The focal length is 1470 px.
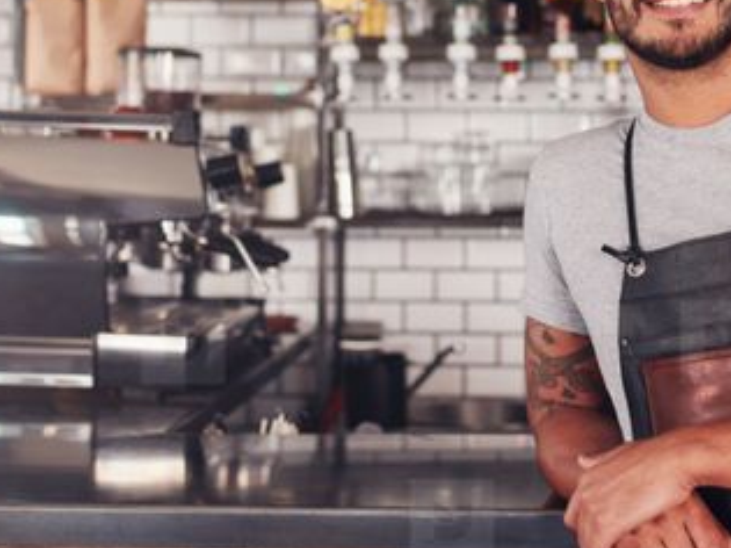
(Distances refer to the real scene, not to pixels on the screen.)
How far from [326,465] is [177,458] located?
245 millimetres

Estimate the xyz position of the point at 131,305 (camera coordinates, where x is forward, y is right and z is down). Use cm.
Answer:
(360, -56, 7)

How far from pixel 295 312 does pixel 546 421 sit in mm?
2791

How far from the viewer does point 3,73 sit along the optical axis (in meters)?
4.70

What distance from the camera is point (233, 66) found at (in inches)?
181

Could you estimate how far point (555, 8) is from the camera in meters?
4.11

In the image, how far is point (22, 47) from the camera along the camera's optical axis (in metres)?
4.13

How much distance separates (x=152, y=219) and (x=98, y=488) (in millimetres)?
941

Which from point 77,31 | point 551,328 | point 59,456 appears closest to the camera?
point 551,328

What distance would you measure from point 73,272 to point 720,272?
5.35 feet

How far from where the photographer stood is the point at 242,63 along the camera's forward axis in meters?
4.59

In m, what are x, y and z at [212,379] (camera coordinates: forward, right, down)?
(2.98, -0.30, 0.21)

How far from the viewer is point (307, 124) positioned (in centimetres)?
439

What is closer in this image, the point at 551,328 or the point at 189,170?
the point at 551,328

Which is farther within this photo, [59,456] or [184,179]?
[184,179]

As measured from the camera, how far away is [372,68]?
448 centimetres

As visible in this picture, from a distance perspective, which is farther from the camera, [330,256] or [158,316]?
[330,256]

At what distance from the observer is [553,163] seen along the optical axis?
179 cm

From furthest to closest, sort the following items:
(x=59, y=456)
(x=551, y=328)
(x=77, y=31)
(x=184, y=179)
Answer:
(x=77, y=31)
(x=184, y=179)
(x=59, y=456)
(x=551, y=328)

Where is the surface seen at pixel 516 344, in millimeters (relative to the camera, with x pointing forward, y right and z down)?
(4557, 466, 217)

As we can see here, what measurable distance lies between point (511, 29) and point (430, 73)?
1.80ft

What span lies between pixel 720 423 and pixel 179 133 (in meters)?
1.70

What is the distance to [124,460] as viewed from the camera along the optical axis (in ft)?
7.47
